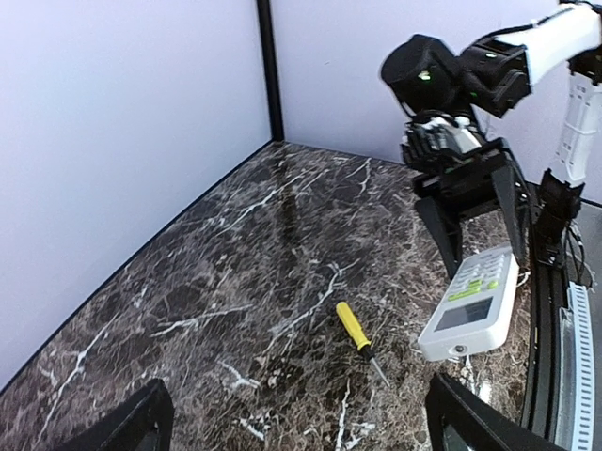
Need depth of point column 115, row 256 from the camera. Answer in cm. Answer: ~57.9 cm
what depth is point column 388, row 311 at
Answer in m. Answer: ~0.455 m
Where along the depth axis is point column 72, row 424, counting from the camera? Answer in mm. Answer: ~326 mm
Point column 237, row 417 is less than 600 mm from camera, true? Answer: Yes
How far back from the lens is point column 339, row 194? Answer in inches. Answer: ~27.3 in
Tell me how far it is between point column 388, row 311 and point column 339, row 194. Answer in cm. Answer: ~31.0 cm
